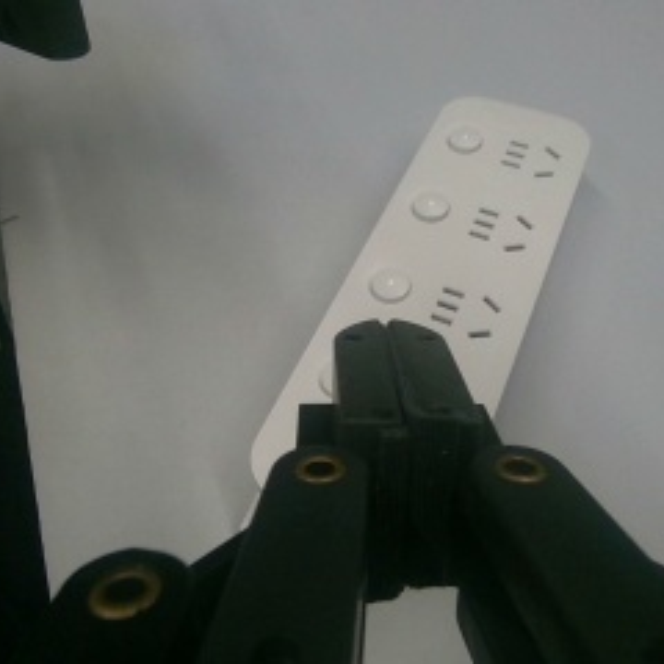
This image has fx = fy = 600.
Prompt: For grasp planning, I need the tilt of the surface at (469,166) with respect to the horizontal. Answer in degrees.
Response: 1°.

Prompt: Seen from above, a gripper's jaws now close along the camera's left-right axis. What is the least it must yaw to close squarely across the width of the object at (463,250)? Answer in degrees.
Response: 29°.

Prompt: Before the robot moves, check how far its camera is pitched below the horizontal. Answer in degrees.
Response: 58°.

